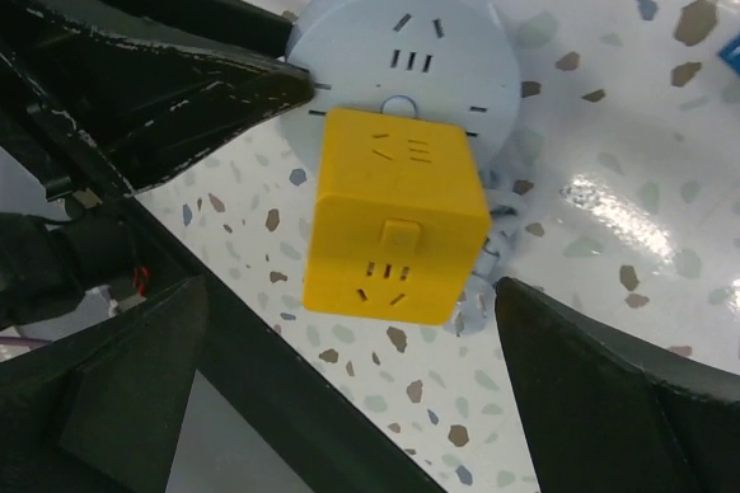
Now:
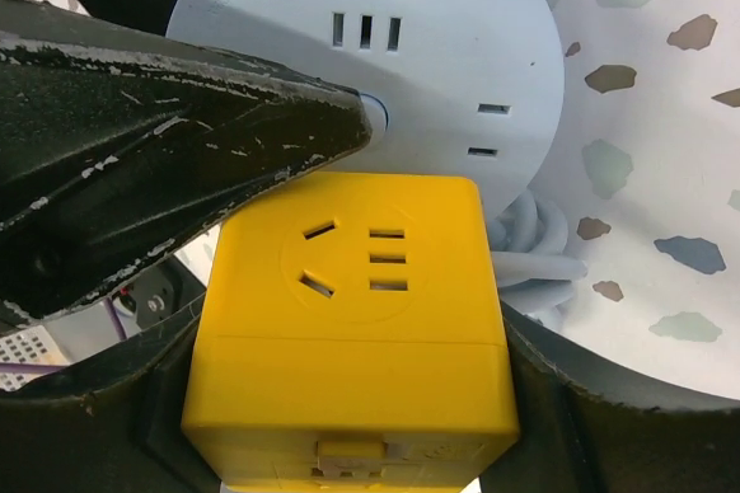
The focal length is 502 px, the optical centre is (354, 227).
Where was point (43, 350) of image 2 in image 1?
hidden
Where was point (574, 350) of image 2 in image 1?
on the gripper
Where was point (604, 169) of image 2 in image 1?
[527, 146]
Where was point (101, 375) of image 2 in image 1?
on the gripper
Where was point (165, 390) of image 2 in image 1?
on the gripper
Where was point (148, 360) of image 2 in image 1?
on the gripper
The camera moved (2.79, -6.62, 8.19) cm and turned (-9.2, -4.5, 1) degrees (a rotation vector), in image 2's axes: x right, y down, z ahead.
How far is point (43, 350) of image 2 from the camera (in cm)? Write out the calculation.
Match in image 1: hidden, so can't triangulate
Depth by eye ≈ 64.8 cm
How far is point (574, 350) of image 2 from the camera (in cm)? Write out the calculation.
Match in image 1: it moves with the camera, so can't triangulate
Depth by eye ≈ 8.9 cm
